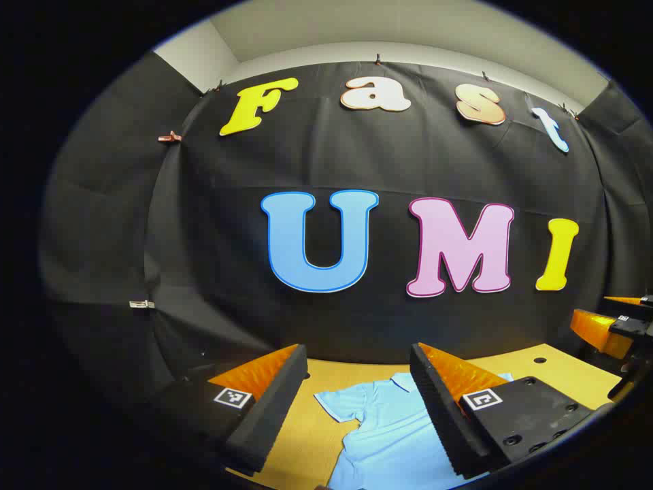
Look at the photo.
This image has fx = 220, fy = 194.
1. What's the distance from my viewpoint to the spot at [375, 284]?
approx. 57.4 centimetres
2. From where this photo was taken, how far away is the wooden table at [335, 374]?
approx. 58.4 centimetres
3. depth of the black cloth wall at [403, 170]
approx. 55.6 centimetres
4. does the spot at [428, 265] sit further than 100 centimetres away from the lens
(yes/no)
no
